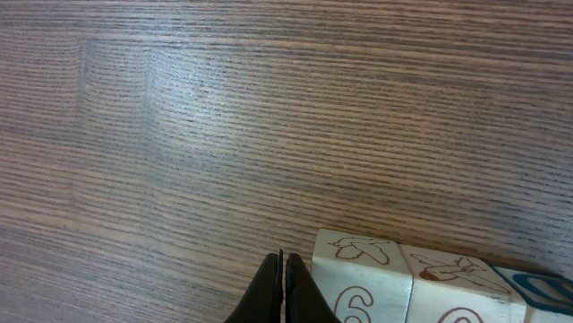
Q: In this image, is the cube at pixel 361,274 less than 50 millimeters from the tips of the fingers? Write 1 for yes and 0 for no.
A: 1
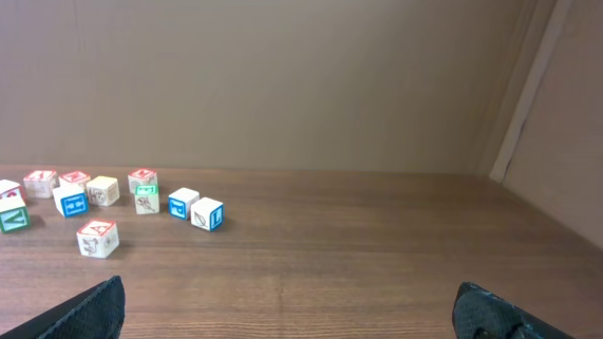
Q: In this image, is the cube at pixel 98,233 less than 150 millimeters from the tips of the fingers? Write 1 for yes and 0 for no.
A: 0
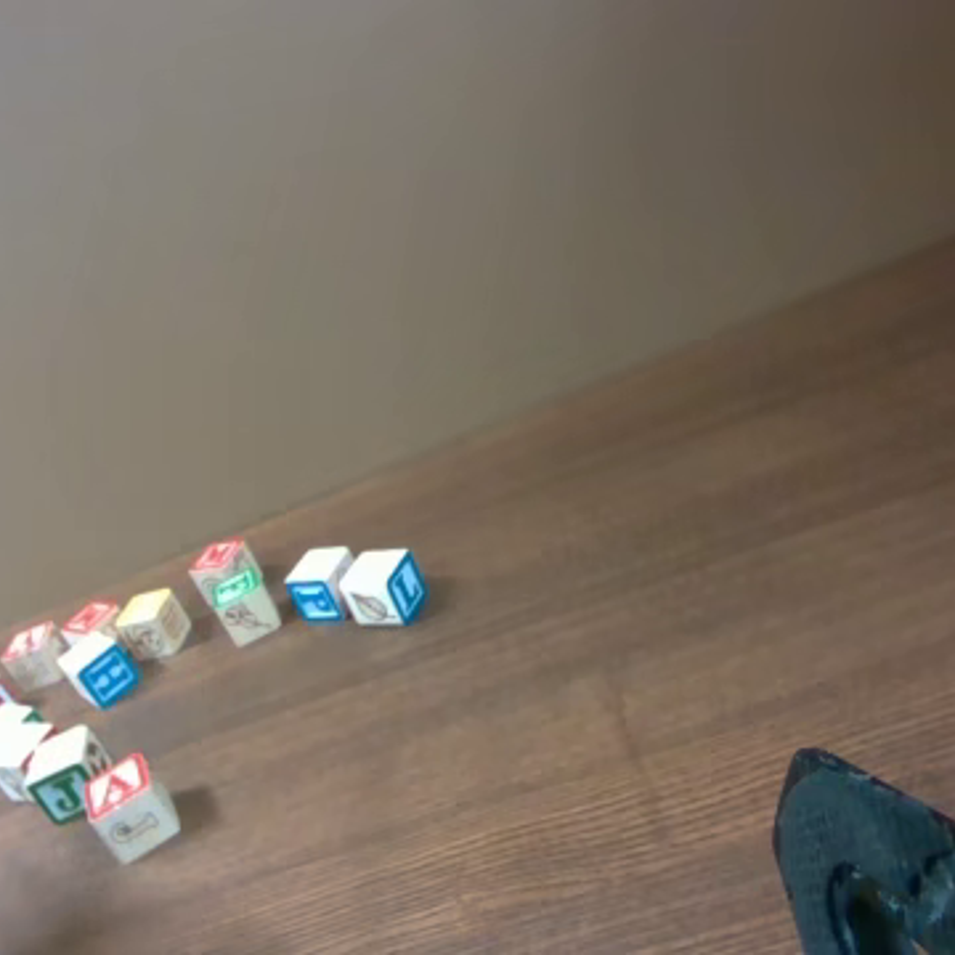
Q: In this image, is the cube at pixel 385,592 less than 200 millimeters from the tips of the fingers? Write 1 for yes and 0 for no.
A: 0
